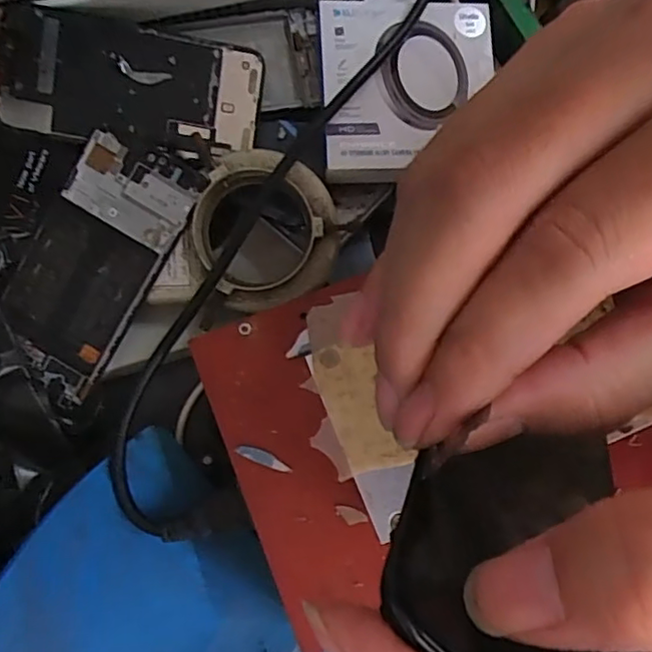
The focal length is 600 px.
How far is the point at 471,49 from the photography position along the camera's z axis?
369mm

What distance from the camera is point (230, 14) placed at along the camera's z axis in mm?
391

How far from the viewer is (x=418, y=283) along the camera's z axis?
12.2cm

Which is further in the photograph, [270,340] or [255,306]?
[255,306]

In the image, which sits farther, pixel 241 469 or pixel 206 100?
pixel 206 100

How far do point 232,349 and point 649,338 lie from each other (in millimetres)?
212

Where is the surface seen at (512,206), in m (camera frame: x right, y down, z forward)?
(0.035, -0.023, 0.114)

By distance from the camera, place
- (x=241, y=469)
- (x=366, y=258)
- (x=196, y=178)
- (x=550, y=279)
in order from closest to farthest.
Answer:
(x=550, y=279)
(x=241, y=469)
(x=196, y=178)
(x=366, y=258)

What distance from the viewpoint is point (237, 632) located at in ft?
1.054

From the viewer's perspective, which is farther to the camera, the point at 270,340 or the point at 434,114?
the point at 434,114

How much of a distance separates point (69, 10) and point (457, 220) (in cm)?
33.8

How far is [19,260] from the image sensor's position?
1.152 ft

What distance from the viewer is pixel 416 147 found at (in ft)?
1.167

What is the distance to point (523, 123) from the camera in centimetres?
11.2

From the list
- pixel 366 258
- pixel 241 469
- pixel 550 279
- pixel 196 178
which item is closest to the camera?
pixel 550 279

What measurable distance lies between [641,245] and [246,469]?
22.2 cm

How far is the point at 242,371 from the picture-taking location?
0.300 metres

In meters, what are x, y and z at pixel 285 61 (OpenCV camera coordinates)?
(-0.025, -0.168, 0.388)

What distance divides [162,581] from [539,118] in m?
0.294

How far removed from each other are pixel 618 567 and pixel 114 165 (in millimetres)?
330

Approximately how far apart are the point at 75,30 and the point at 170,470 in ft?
0.845

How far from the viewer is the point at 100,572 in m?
0.291

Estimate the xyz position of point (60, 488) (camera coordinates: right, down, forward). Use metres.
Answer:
(-0.153, 0.094, 0.349)
